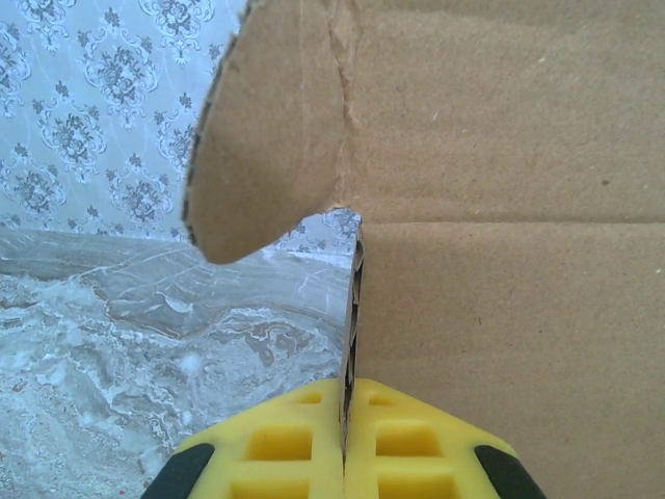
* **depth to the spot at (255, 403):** 28.2 cm
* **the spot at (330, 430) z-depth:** 6.7 cm
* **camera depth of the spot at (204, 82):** 38.0 cm
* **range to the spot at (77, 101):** 38.8 cm
